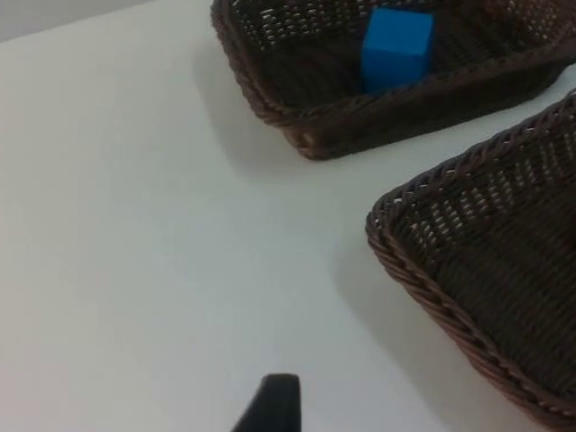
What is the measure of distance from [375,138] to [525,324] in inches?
7.57

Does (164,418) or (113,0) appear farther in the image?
(113,0)

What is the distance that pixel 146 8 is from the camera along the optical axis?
2.406 feet

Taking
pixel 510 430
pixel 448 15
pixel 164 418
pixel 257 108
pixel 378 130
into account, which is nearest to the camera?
pixel 510 430

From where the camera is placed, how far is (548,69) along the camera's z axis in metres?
0.54

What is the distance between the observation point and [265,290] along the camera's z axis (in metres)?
0.49

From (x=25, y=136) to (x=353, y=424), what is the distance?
382 mm

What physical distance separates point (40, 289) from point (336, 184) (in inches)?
9.02

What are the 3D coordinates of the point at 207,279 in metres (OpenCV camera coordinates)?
(-0.057, 0.045, 0.497)

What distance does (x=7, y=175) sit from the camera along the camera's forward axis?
1.921 feet

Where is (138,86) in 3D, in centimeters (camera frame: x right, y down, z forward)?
(-13.5, -11.8, 64.9)

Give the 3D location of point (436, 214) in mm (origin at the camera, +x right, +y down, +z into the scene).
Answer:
(100, -1, 468)

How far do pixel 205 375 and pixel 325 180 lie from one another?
0.18 meters

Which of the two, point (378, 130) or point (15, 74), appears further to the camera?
point (15, 74)

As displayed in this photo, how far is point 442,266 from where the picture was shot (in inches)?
18.46

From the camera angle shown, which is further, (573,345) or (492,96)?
(492,96)

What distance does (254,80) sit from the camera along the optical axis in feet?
1.72

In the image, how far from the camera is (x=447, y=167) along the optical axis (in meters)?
0.46

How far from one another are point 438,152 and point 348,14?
17.0 cm

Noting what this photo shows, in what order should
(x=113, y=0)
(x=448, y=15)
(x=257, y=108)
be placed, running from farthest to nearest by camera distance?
(x=113, y=0), (x=448, y=15), (x=257, y=108)

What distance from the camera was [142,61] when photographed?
67.4cm

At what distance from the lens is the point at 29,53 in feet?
2.29

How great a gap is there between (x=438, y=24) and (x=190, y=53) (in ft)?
0.77
